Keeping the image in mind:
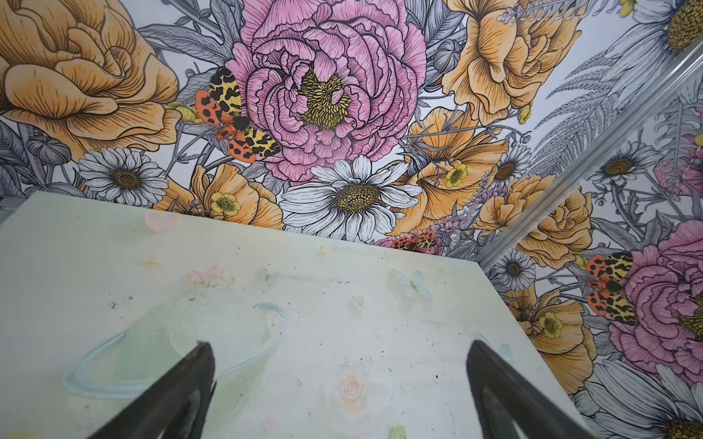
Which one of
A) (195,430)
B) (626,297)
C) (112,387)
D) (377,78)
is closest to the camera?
(195,430)

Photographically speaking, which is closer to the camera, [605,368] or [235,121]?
[235,121]

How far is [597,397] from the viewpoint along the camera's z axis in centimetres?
65.0

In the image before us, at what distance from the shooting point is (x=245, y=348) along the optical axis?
1.315 feet

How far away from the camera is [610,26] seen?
497 mm

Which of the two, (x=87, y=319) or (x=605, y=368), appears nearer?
(x=87, y=319)

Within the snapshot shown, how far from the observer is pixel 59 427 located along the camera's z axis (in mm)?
269

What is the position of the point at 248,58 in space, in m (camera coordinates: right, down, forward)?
(-0.157, -0.230, 0.380)

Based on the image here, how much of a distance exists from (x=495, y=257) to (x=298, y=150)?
0.76 metres

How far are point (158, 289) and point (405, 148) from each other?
51.4cm

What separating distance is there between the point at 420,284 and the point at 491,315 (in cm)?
22.9

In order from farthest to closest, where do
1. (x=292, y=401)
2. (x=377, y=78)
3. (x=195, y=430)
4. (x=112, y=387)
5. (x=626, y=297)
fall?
(x=626, y=297), (x=377, y=78), (x=292, y=401), (x=112, y=387), (x=195, y=430)

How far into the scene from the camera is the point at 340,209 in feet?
2.04

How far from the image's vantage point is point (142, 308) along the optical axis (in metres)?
0.38

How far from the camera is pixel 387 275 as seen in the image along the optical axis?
65.9 cm

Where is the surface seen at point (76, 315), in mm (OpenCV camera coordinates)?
(-371, 121, 337)

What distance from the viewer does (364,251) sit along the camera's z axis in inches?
27.05

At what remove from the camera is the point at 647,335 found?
593mm

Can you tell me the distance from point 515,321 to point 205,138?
35.02 inches

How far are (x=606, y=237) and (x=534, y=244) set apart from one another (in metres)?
0.17

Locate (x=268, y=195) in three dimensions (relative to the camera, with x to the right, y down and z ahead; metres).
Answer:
(-0.179, -0.048, 0.546)

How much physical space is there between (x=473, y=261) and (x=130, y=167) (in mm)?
997

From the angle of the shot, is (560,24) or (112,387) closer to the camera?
(112,387)
